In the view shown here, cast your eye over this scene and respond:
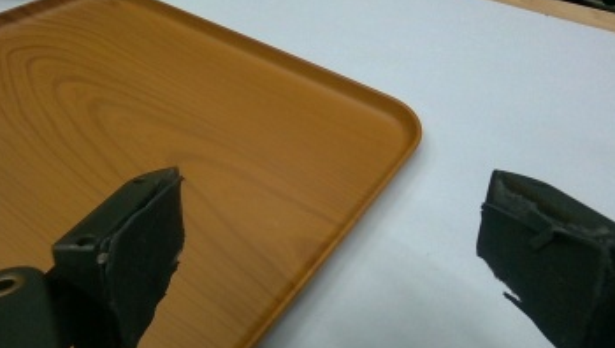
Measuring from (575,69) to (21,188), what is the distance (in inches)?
15.93

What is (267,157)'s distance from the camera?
234mm

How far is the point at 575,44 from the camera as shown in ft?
1.111

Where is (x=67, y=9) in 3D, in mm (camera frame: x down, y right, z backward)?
(-162, -236, -364)

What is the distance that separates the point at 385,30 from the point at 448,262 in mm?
235

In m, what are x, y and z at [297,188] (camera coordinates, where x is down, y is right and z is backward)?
(0.008, -0.006, -0.218)

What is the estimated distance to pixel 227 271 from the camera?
0.183m

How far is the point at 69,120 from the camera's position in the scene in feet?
0.829

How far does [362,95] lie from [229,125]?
0.094 m

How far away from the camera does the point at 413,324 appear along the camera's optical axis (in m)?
0.171

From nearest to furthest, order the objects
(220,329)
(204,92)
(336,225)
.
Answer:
(220,329), (336,225), (204,92)

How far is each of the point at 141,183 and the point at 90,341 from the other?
0.104 feet

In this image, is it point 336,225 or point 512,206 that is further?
point 336,225

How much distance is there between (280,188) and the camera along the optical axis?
8.58 inches

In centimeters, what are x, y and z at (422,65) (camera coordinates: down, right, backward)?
(-8.8, 9.3, -31.2)

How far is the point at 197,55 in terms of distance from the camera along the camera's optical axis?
310mm

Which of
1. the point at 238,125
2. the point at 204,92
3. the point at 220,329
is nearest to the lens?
the point at 220,329

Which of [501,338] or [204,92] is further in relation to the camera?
[204,92]

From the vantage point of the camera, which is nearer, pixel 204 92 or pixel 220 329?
pixel 220 329

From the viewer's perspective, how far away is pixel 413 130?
0.797 ft

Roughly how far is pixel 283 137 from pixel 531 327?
0.164 meters

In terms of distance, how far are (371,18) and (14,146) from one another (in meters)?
0.309

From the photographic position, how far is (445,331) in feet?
0.556
